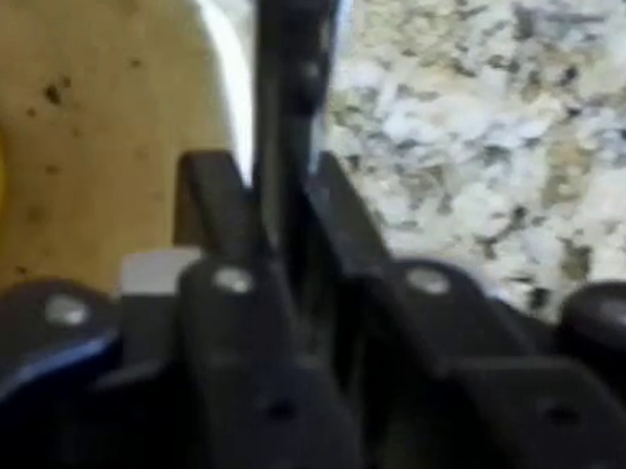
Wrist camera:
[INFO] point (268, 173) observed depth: 15.6 centimetres
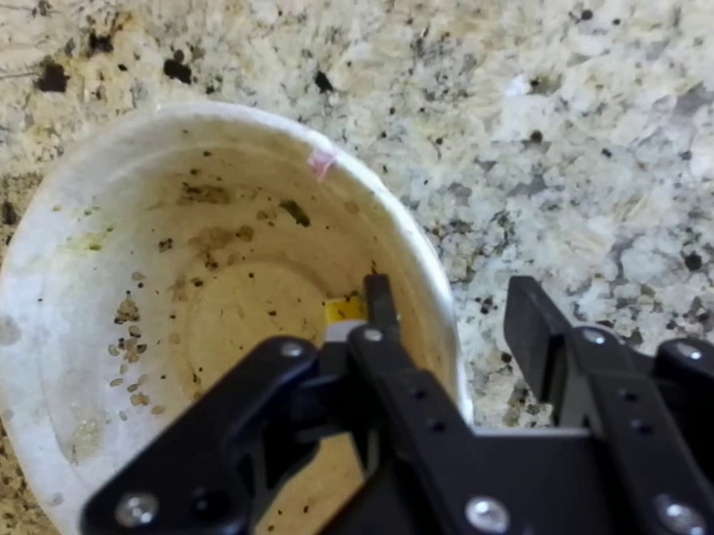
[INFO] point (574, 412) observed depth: 12.4 centimetres
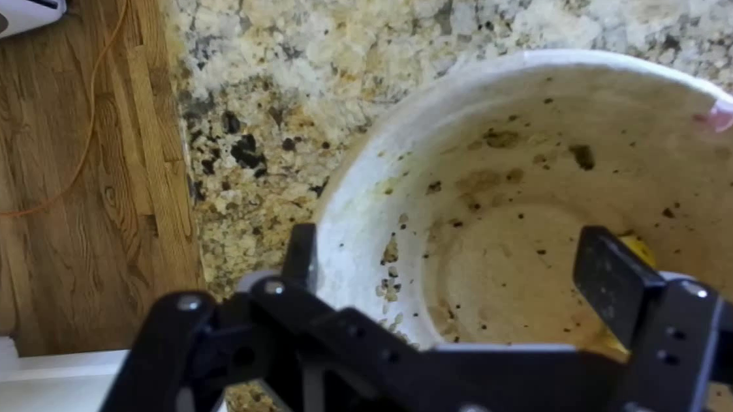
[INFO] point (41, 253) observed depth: 144.6 centimetres
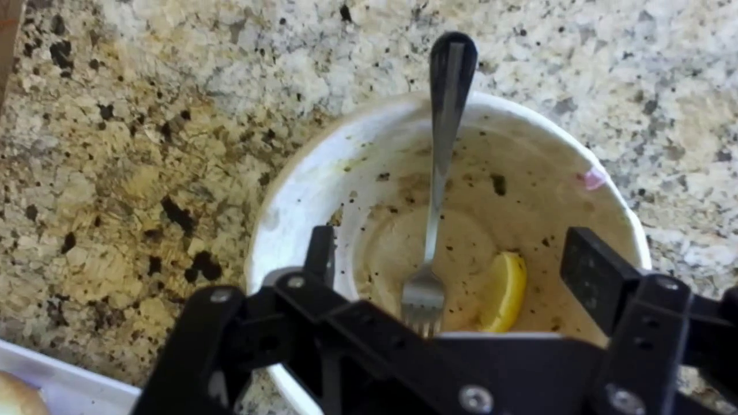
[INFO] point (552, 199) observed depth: 23.5 centimetres
